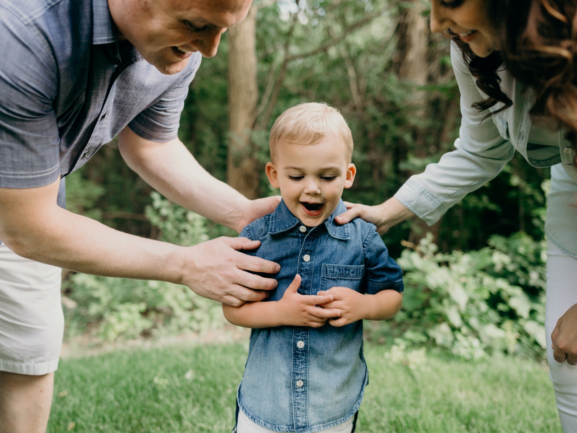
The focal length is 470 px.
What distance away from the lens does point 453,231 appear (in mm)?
5784

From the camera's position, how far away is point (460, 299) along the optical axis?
13.9 ft

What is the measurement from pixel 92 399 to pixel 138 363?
2.01 feet

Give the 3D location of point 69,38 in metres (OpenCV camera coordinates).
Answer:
(-0.68, -0.56, 1.47)

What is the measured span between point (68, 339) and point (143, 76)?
13.9 feet

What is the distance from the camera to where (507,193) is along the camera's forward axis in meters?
5.56

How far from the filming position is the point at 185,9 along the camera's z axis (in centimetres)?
145

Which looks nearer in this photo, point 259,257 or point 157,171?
point 259,257

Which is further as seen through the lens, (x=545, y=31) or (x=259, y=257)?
(x=259, y=257)

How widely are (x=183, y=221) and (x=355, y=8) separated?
4007mm

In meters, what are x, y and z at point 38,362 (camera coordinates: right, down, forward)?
(-1.11, 0.65, 2.12)

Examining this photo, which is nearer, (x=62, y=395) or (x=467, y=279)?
(x=62, y=395)

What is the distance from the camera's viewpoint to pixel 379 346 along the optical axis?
4412 millimetres

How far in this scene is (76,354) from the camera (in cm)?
480

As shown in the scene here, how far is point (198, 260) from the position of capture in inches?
70.1

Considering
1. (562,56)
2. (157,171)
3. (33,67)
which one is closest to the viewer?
(562,56)

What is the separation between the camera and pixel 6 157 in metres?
1.44

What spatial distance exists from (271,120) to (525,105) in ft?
18.2

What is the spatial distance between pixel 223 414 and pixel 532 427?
1883 millimetres

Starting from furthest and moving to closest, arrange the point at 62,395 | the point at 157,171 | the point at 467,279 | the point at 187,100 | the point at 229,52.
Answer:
1. the point at 187,100
2. the point at 229,52
3. the point at 467,279
4. the point at 62,395
5. the point at 157,171

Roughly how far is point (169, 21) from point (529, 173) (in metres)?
4.78

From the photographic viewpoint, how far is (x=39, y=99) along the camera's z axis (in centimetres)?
144

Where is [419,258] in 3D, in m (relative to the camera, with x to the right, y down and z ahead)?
(1.29, 0.41, 4.59)
